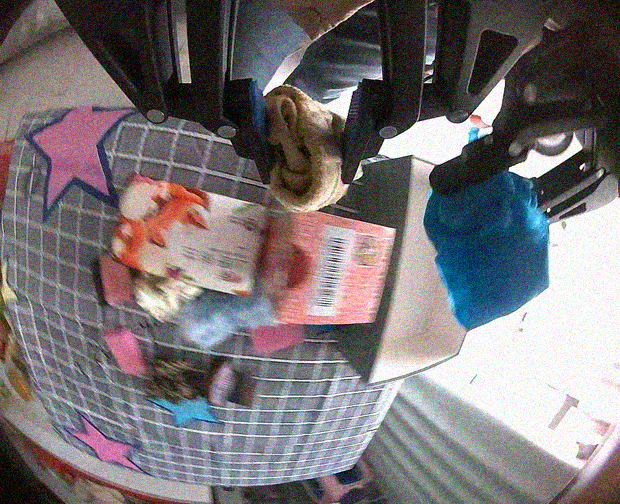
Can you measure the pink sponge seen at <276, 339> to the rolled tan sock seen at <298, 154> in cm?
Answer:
around 25.6 cm
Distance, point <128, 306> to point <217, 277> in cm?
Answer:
around 15.9 cm
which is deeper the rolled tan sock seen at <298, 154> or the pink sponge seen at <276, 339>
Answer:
the pink sponge
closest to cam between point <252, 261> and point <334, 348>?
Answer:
point <252, 261>
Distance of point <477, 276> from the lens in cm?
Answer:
around 7.0 cm
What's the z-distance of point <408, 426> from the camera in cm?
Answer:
around 79.2 cm
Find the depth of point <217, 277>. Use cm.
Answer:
around 21.6 cm
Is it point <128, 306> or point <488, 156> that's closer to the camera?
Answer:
point <488, 156>
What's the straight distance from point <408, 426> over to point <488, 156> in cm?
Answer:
around 122.7 cm
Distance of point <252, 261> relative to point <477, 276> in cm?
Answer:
around 19.3 cm
